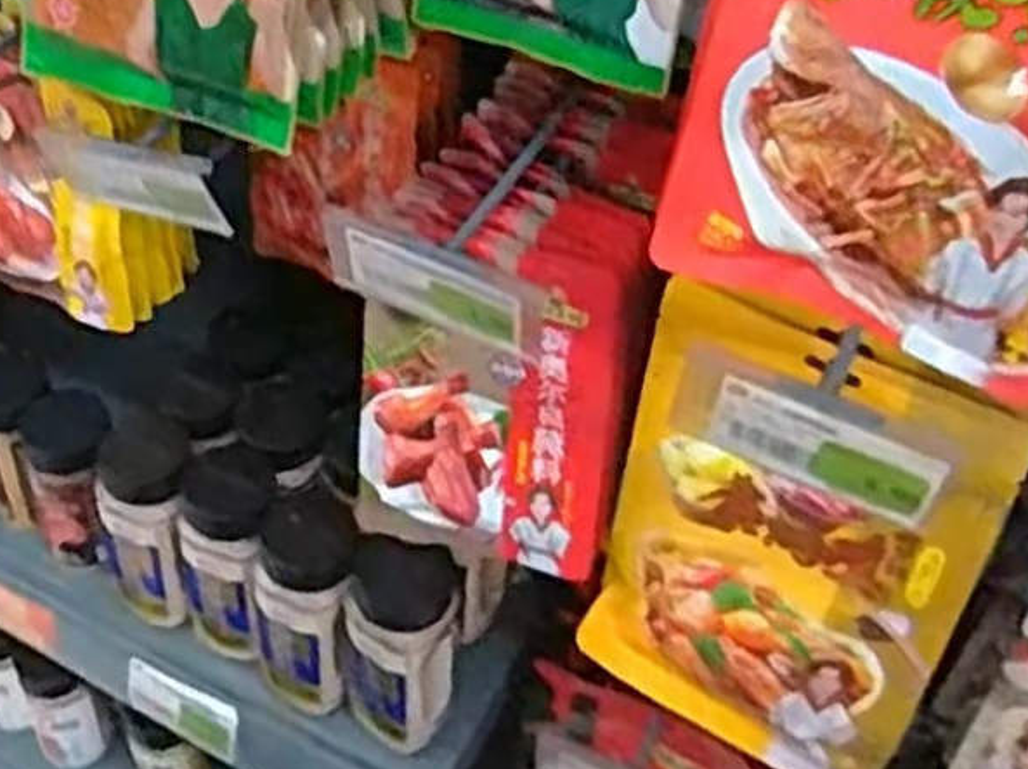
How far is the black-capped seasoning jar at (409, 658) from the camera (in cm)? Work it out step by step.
Edges: (426, 545), (398, 752)
Real size: about 12.0 cm
Apparent size = sqrt((426 - 398)^2 + (752 - 545)^2) = 209 px
Focal length: about 1270 px
Distance = focal length * real size / apparent size = 1270 * 12.0 / 209 = 72.9 cm
